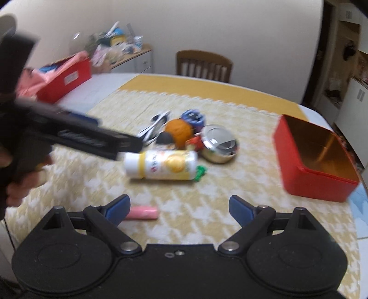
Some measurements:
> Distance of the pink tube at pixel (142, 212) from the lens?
213 mm
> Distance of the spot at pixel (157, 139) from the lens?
285 mm
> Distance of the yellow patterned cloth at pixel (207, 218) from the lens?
225 mm
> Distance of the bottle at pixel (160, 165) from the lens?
243 mm
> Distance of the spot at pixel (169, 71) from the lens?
1239 mm
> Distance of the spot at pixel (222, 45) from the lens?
1012 mm
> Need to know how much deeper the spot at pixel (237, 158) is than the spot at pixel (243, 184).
45 mm
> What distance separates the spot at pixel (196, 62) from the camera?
1124 mm
